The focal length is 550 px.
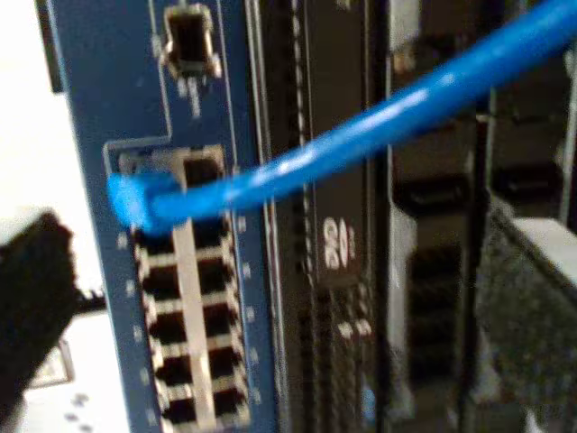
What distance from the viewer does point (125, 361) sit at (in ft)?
0.51

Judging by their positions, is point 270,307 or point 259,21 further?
point 270,307

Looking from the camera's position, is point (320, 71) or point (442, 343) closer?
point (320, 71)

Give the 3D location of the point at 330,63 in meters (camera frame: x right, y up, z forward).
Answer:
(0.008, 0.036, 0.130)

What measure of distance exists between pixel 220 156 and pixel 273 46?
0.03m

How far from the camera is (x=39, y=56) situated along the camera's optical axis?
2025mm

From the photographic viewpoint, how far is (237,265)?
15.3 cm

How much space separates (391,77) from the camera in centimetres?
13.4

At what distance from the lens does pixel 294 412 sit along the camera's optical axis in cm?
16.6

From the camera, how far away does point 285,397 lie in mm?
165

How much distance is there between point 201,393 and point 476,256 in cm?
9.0

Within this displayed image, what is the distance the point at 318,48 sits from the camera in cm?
12.8

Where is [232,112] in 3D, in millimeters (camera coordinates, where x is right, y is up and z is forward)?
(-16, 26, 138)

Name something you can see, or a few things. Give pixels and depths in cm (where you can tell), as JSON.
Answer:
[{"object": "blue switch", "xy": [98, 108], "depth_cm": 13.0}, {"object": "bright-blue cable", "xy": [361, 135]}]

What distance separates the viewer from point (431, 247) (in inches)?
5.86

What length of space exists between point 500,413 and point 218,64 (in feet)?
0.46

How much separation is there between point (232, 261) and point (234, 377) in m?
0.04
